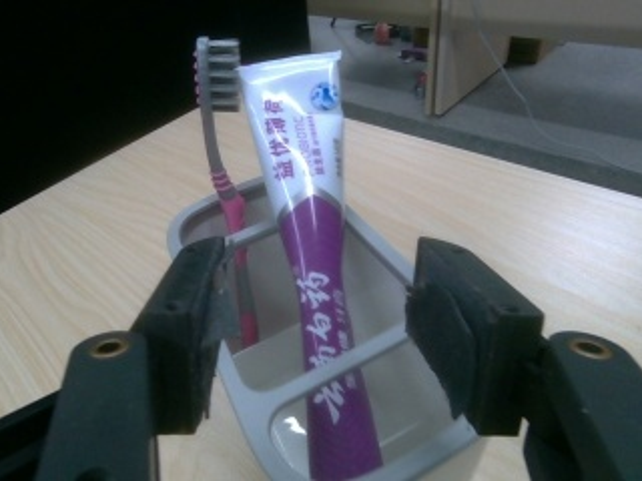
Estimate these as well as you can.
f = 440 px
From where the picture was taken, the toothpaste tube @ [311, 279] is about sixteen centimetres away.
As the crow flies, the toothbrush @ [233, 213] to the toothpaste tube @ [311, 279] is six centimetres.
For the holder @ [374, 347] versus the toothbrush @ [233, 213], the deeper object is the toothbrush.
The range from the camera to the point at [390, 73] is two hundred centimetres.
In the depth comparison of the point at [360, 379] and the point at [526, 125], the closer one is the point at [360, 379].
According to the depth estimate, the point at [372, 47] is two hundred twenty-five centimetres from the camera.
